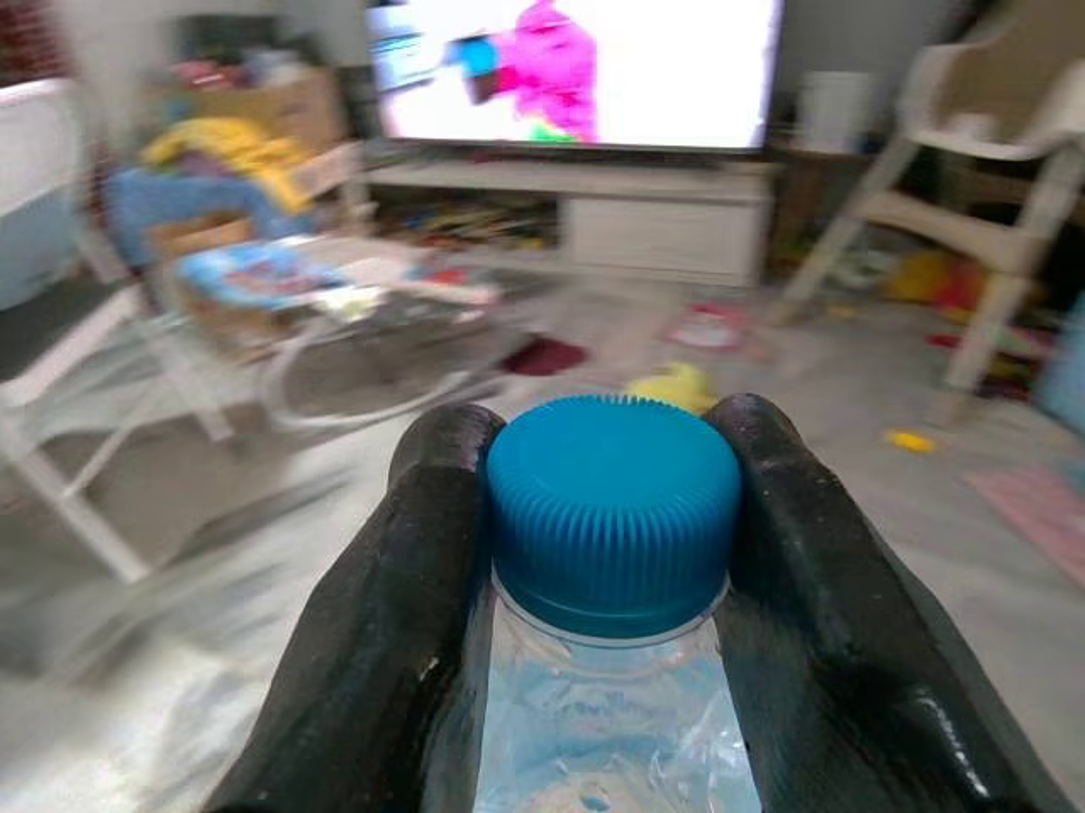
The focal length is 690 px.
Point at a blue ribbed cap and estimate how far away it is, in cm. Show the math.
Pixel: (612, 490)
Endpoints: (494, 517), (734, 517)
Apparent size = 734 - 494 = 240 px
Physical size ≈ 2.6 cm
Depth = focal length × physical size / apparent size = 690 × 2.6 / 240 = 7.5 cm
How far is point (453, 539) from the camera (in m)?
0.066
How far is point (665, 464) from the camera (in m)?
0.076
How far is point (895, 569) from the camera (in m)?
0.063
